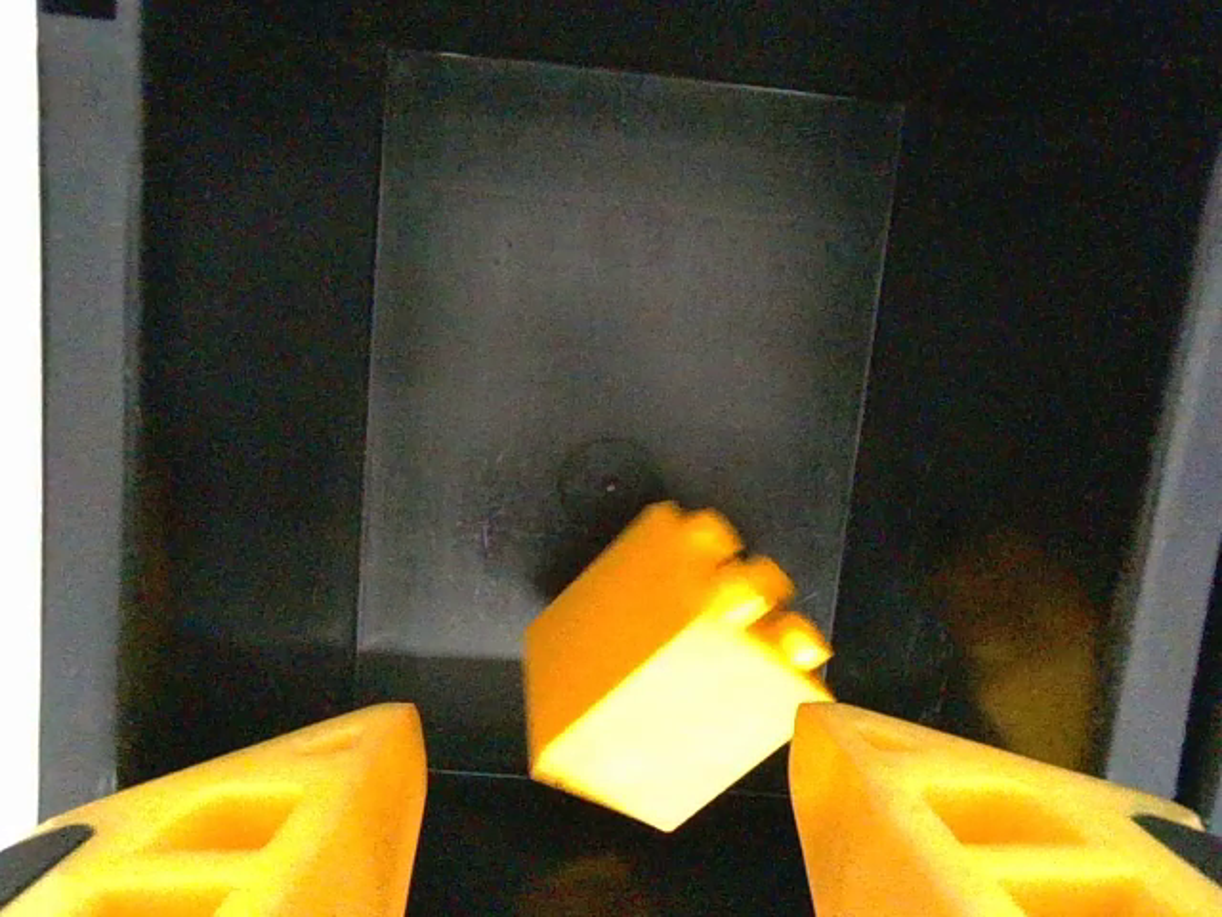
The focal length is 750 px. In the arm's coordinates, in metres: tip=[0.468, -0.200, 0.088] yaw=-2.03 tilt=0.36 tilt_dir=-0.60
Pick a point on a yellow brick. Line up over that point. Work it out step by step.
Yellow brick: pixel (657, 671)
Spot straight below the gripper: (596, 672)
Gap right in the picture: about 0.009 m
Gap up in the picture: about 0.001 m
Picture right, in the arm's axes = (cos(yaw), sin(yaw)) = (cos(-2.03), sin(-2.03)) = (-0.443, -0.896)
Picture up, in the arm's axes = (-sin(yaw), cos(yaw)) = (0.896, -0.443)
Move = gap right * picture right + gap up * picture up = 0.009 * (-0.443, -0.896) + 0.001 * (0.896, -0.443) = (-0.003, -0.009) m
New position = tip + move = (0.468, -0.200) + (-0.003, -0.009) = (0.465, -0.209) m
Distance to move = sqrt((-0.003)^2 + (-0.009)^2) = 0.009 m
Lined up before the move (within 0.02 m)? 0.009 < 0.02, so yes
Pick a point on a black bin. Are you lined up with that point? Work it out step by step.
Black bin: pixel (575, 287)
Spot straight below the gripper: (596, 672)
Gap right in the picture: about -0.002 m
Gap up in the picture: about 0.064 m
Picture right, in the arm's axes = (cos(yaw), sin(yaw)) = (cos(-2.03), sin(-2.03)) = (-0.443, -0.896)
Picture up, in the arm's axes = (-sin(yaw), cos(yaw)) = (0.896, -0.443)
Move = gap right * picture right + gap up * picture up = -0.002 * (-0.443, -0.896) + 0.064 * (0.896, -0.443) = (0.058, -0.027) m
New position = tip + move = (0.468, -0.200) + (0.058, -0.027) = (0.526, -0.227) m
Distance to move = sqrt(0.058^2 + (-0.027)^2) = 0.064 m
Lined up (within 0.02 m)? 0.064 >= 0.02, so no
